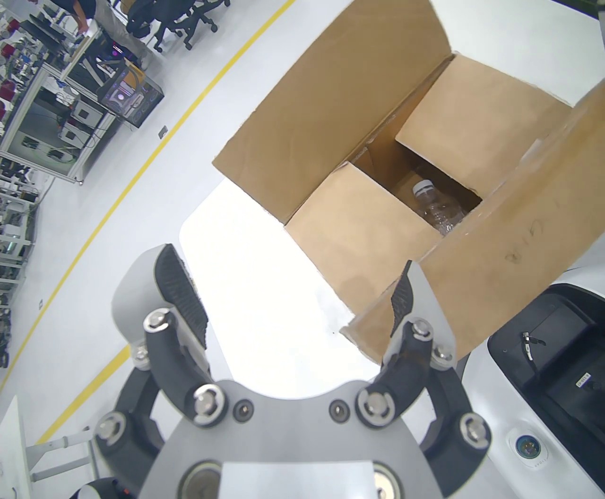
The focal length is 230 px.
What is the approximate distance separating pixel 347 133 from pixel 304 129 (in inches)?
2.29

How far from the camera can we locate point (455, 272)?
0.550ft

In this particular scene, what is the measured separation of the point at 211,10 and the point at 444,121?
3373mm

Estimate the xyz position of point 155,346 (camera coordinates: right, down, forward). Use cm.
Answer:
(-4.4, 3.0, 6.9)

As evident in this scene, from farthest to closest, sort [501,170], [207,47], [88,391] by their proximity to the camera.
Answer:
[207,47] → [88,391] → [501,170]

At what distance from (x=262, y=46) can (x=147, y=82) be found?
126.4 centimetres

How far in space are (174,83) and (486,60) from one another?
9.210ft

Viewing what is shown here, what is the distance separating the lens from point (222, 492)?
0.04 m

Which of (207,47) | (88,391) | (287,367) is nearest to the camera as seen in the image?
(287,367)

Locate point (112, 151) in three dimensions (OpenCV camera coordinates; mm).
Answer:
(-2136, -1179, 2533)

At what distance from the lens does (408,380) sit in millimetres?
67

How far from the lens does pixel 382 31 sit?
24.0 centimetres

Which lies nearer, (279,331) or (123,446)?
(123,446)

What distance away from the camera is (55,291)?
2.50 m

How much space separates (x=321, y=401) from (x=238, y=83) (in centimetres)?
223.2

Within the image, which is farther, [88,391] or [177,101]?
[177,101]

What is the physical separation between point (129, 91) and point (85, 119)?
75.4 centimetres

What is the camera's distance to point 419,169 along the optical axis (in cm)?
37.5

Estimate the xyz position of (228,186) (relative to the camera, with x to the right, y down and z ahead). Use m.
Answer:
(-0.182, -0.180, 0.622)

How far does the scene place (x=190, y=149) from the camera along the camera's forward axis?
6.041 feet

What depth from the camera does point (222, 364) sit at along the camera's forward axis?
48.92 inches

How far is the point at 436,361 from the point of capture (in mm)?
78
